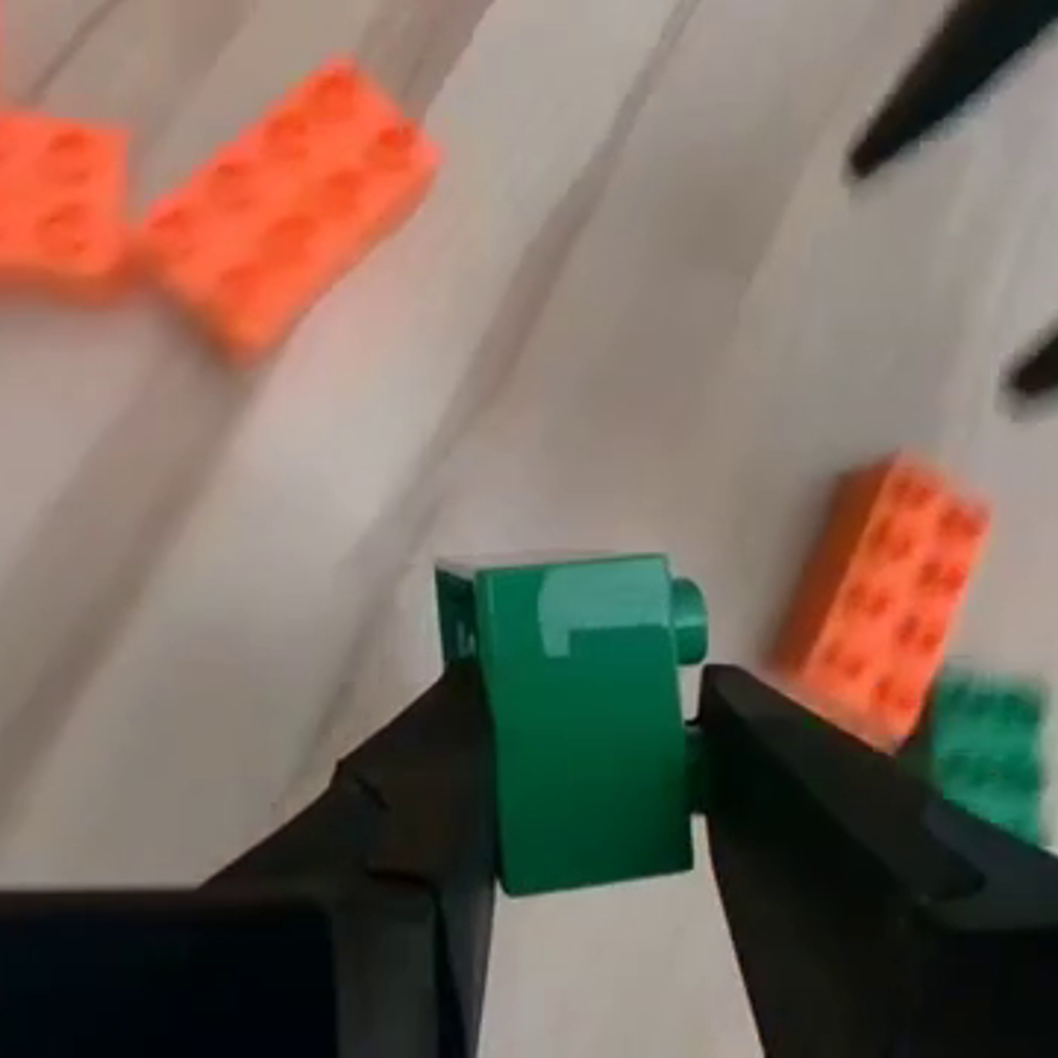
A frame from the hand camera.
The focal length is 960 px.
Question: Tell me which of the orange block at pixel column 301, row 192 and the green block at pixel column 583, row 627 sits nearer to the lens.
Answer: The green block is closer to the camera.

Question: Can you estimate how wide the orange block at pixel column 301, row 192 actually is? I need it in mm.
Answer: Around 33mm across.

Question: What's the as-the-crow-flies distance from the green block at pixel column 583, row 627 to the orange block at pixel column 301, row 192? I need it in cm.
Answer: 13.9cm or so.

